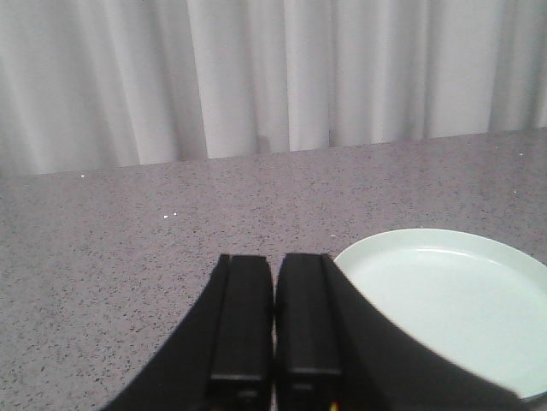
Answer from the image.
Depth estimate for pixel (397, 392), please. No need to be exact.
Depth: 6 cm.
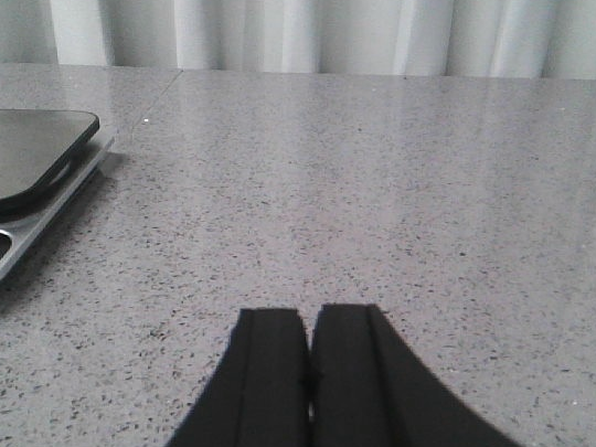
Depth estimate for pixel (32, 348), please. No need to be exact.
Depth: 23 cm.
